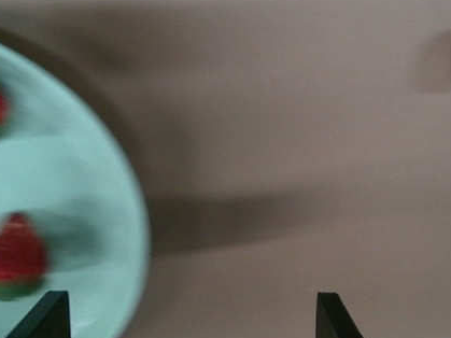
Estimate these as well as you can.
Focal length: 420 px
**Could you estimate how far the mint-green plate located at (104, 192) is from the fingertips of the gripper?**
6.4 cm

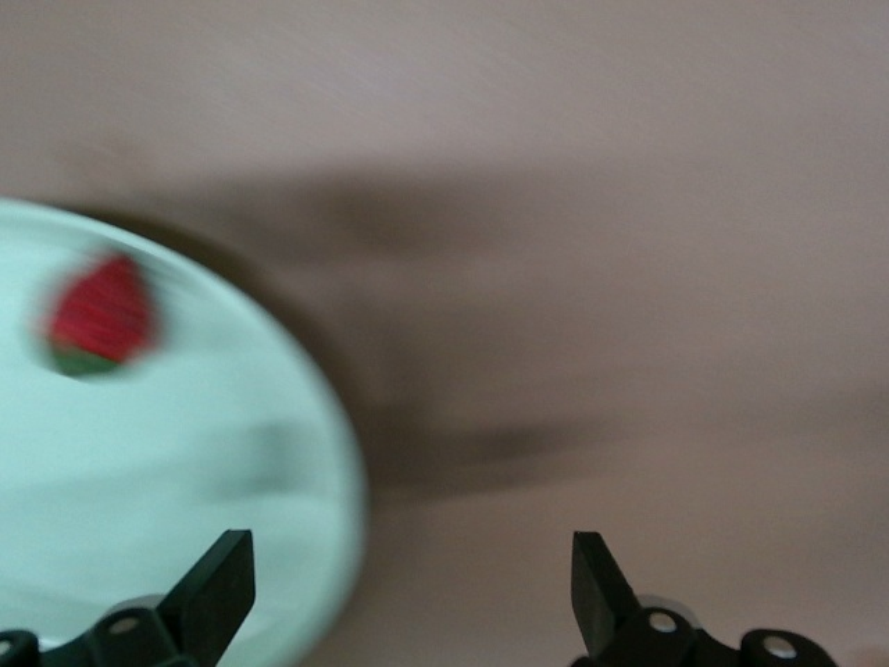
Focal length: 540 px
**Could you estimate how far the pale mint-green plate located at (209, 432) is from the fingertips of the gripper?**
8.5 cm

